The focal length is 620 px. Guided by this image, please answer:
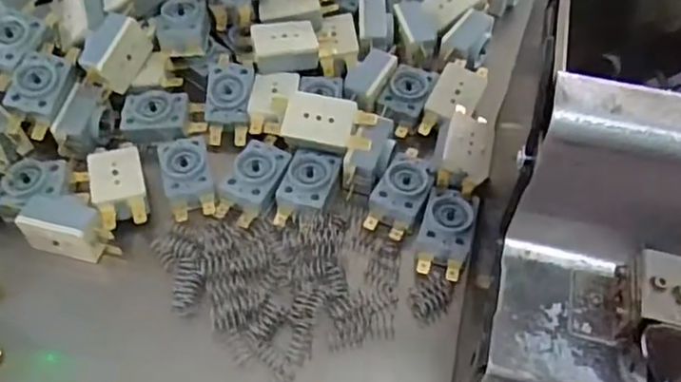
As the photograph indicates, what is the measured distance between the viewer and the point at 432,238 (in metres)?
0.311

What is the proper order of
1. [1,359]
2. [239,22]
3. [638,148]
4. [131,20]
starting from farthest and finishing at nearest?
[239,22]
[131,20]
[1,359]
[638,148]

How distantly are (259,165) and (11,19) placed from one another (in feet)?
0.560

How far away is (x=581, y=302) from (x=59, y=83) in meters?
0.290

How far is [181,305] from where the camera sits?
29.9 cm

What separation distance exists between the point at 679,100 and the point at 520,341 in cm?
9.4

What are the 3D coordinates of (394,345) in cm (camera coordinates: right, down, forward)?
(2.6, 7.4, 29.8)

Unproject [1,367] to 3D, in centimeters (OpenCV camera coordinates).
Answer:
(-15.9, 8.3, 29.0)

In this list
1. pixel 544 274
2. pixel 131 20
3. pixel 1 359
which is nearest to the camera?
pixel 544 274

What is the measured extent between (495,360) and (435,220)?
0.113 metres

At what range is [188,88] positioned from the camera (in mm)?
389

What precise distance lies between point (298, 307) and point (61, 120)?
0.563ft

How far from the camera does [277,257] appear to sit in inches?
12.45

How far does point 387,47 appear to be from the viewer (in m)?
0.389

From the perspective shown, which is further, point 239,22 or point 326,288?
point 239,22

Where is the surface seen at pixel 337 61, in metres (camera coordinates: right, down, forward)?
(-0.002, -0.080, 0.382)

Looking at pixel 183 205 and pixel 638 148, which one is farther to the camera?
pixel 183 205

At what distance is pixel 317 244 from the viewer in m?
0.316

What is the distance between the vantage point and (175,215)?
327mm

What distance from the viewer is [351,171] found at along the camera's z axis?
0.330 metres

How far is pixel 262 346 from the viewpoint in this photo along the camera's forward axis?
0.291 meters

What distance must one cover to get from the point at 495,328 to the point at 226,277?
143mm

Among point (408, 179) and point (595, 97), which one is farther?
point (408, 179)
